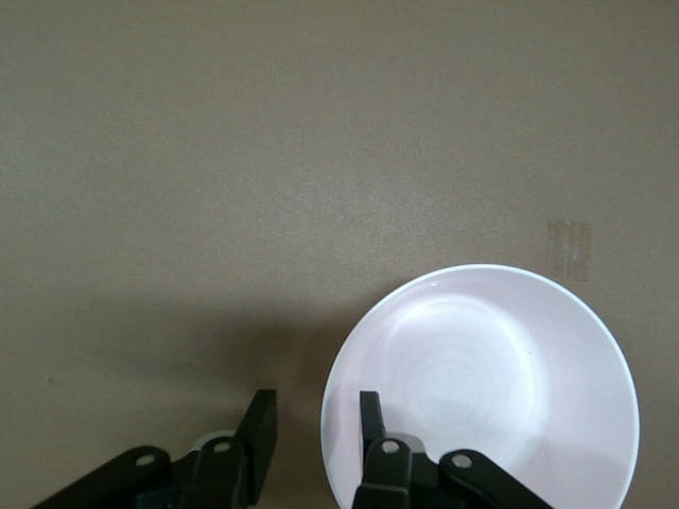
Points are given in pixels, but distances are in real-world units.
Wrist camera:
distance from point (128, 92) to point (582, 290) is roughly 23.6 centimetres
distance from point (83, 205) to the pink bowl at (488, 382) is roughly 20.6 centimetres
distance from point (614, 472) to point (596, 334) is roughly 5.5 centimetres
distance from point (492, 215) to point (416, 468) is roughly 12.6 centimetres
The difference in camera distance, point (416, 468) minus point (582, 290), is -8.5 centimetres.
